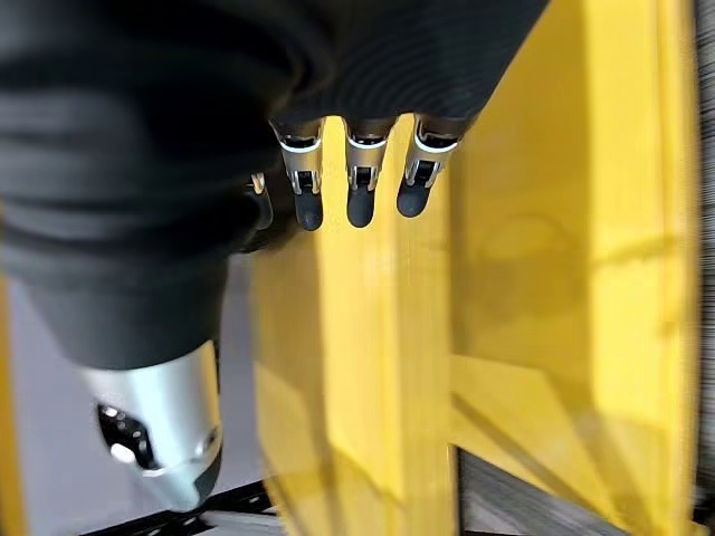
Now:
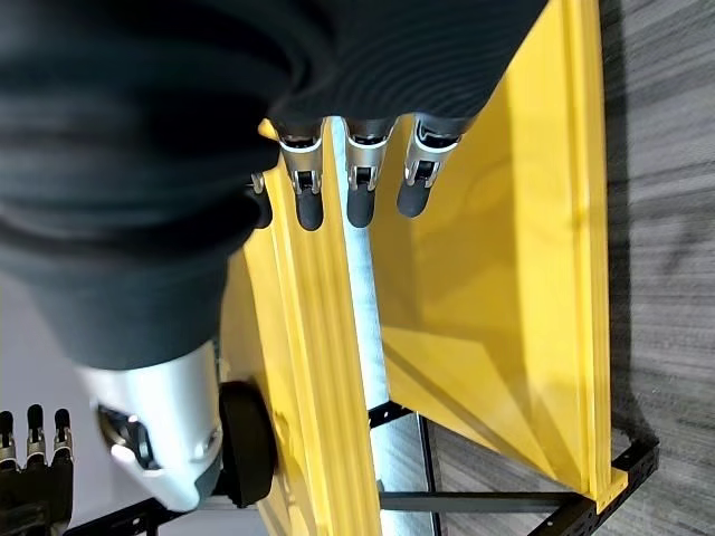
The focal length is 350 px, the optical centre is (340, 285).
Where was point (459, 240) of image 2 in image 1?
[524, 260]
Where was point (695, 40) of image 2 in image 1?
out of view
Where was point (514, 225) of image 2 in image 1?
[591, 245]
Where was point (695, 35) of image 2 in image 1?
out of view
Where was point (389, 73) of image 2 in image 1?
on the gripper
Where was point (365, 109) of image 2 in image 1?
on the gripper
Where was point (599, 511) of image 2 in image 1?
out of view
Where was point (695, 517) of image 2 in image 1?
out of view
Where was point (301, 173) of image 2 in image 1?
on the gripper
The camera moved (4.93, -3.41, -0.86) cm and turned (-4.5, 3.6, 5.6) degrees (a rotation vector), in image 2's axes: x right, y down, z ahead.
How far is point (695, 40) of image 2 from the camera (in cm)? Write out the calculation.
Match in image 1: out of view, so can't triangulate
Estimated depth ~ 40.0 cm
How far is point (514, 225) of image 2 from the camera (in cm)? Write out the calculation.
Match in image 1: (591, 245)
Lens distortion: small
With the camera's turn undone = (591, 245) rotated by (4.5, -3.6, -5.6) degrees = (556, 196)
Parallax in x = 556 - 514 = 42 px
Pixels from centre = 556 - 340 = 216 px
Depth = (focal length * move right - pixels from centre * move ahead) / parallax = (350 * 4.93 - 216 * (-0.86)) / 42 = (1725.5 - (-185.76)) / 42 = 1911.26 / 42 = 45.5 cm
